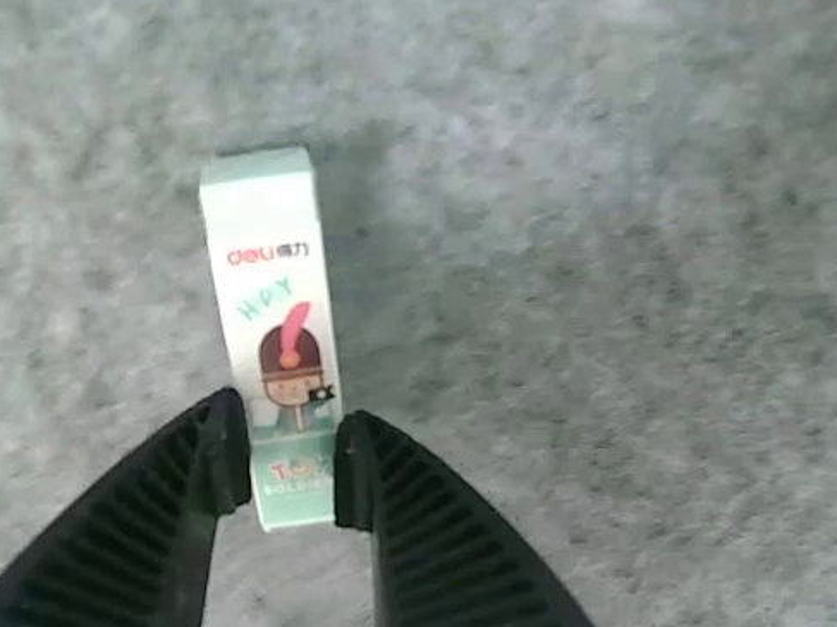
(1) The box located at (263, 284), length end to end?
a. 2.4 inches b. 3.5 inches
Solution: a
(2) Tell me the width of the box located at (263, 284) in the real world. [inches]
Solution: 0.6 inches
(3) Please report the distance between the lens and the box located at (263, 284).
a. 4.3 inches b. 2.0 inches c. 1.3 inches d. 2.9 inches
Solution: a
